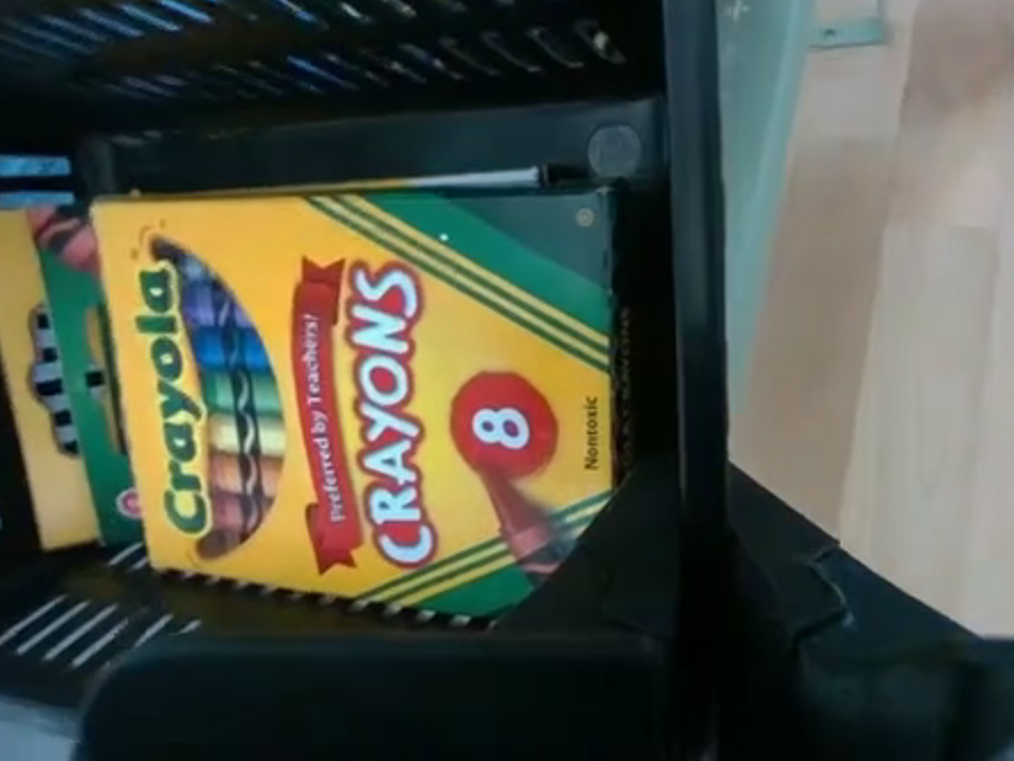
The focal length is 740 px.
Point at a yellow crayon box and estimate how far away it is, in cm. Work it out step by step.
Pixel: (361, 334)
Opposite edges: (353, 193), (357, 598)
Apparent size = √((357 - 353)² + (598 - 193)²) = 405 px
True size ≈ 9.0 cm
Depth = focal length · true size / apparent size = 740 · 9.0 / 405 = 16.4 cm
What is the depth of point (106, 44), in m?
0.145
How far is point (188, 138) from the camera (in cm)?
20.1
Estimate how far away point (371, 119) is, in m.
0.185
